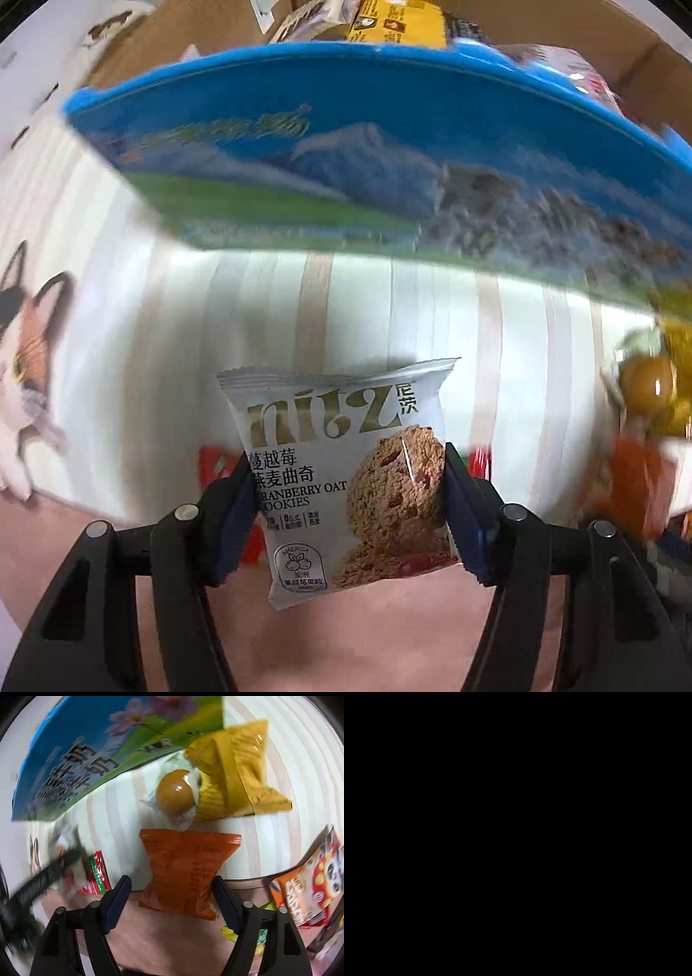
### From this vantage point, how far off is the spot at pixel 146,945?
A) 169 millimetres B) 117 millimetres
A

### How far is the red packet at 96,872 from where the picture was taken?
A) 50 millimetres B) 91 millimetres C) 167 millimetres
C

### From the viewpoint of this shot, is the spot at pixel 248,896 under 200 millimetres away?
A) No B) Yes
B

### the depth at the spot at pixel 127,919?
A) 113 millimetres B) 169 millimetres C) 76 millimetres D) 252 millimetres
B

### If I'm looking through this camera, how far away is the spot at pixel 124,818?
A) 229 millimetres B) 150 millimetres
B

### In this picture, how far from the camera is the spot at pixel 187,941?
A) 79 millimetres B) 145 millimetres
B

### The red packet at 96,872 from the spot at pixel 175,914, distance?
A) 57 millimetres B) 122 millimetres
B

